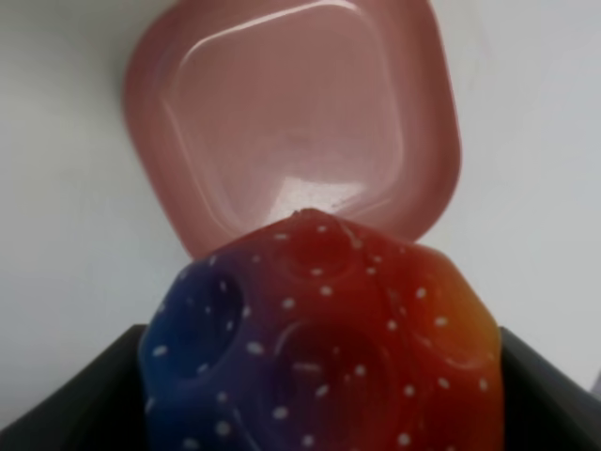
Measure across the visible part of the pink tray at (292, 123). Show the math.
True size ≈ 14.5 cm
Edges: (129, 133), (453, 108)
Size in pixels = sqrt((453 - 129)^2 + (133 - 108)^2) = 325 px
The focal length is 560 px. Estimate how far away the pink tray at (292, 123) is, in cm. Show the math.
Depth = focal length * true size / size in pixels = 560 * 14.5 / 325 = 25.0 cm
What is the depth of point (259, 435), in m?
0.075
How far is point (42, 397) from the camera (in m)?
0.271
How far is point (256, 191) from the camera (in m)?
0.258
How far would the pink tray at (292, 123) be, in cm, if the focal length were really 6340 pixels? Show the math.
Depth = focal length * true size / size in pixels = 6340 * 14.5 / 325 = 282.9 cm
